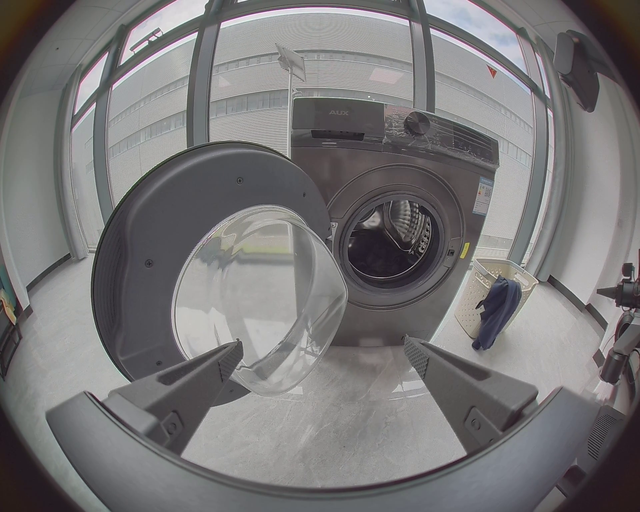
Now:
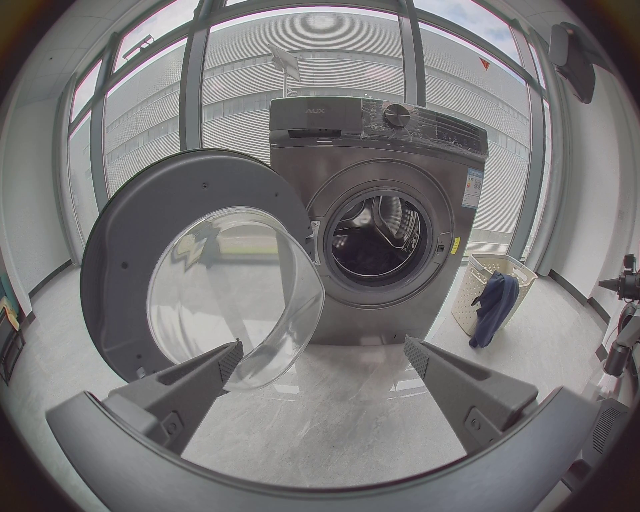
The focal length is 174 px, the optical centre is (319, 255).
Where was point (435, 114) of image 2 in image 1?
[450, 122]
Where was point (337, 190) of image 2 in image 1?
[356, 192]
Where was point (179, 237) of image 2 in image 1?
[210, 235]
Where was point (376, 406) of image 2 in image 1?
[384, 406]
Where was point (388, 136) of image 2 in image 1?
[408, 143]
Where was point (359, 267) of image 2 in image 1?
[369, 269]
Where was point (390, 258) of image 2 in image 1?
[400, 261]
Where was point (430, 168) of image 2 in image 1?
[446, 175]
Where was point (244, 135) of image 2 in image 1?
[248, 133]
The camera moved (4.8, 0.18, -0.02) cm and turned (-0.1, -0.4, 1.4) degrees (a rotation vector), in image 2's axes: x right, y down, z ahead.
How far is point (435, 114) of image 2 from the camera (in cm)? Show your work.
Match in image 1: (450, 122)
Lens distortion: too large to triangulate
Estimated depth ≈ 30.4 cm
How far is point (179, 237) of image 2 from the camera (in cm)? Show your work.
Match in image 1: (210, 235)
Lens distortion: too large to triangulate
Estimated depth ≈ 17.5 cm
